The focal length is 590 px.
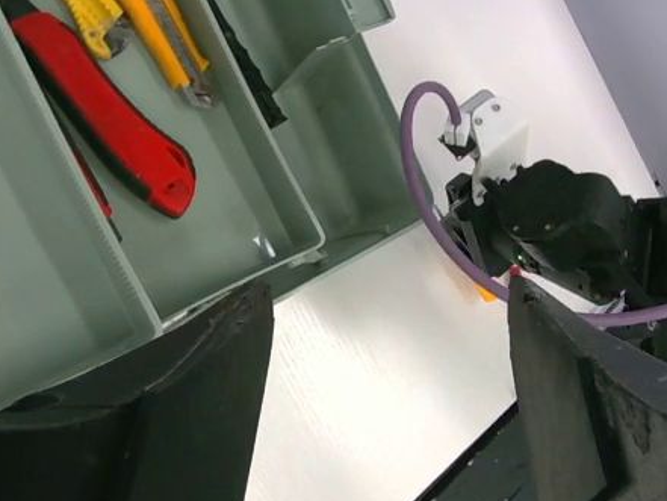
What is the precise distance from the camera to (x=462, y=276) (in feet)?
2.040

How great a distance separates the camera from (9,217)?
28.1cm

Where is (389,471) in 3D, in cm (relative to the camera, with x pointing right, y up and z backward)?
(5.3, -20.4, -55.6)

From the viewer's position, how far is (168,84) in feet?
1.270

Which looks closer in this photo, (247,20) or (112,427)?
(112,427)

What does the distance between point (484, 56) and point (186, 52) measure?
42.0 centimetres

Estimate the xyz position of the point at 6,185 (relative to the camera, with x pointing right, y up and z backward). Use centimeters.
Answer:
(-15.0, 3.0, -28.2)

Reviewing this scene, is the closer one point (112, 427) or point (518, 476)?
point (112, 427)

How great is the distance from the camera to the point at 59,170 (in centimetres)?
27.1

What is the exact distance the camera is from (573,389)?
3.59 inches

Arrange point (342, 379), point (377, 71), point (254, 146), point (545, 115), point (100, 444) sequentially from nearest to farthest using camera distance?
1. point (100, 444)
2. point (254, 146)
3. point (377, 71)
4. point (342, 379)
5. point (545, 115)

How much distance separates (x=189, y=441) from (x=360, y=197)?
0.473 meters

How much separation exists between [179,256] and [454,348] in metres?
0.333

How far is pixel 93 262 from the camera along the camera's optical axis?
0.287m

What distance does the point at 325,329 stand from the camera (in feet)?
1.801

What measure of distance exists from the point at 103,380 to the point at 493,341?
0.583 m

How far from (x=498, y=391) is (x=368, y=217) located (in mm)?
240

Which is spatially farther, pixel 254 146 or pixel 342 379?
pixel 342 379

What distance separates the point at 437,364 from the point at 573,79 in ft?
1.405

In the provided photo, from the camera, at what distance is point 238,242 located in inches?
15.47

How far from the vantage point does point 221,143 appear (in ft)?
1.301

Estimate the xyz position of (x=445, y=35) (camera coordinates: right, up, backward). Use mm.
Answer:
(129, 248, -661)

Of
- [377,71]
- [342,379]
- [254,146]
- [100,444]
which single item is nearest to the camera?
[100,444]
